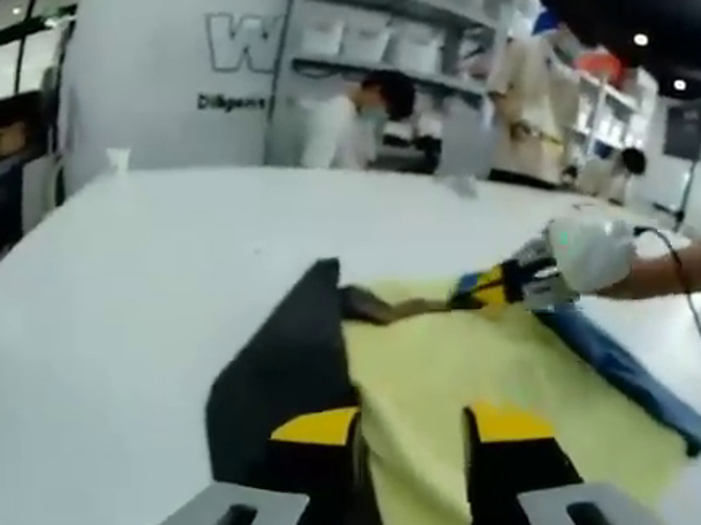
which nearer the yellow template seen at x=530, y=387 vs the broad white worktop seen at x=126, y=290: yellow template
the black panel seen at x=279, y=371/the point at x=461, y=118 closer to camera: black panel seen at x=279, y=371
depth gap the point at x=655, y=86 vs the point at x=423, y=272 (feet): 9
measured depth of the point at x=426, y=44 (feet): 6
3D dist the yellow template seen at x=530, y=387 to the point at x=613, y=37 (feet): 17
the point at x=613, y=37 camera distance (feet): 9
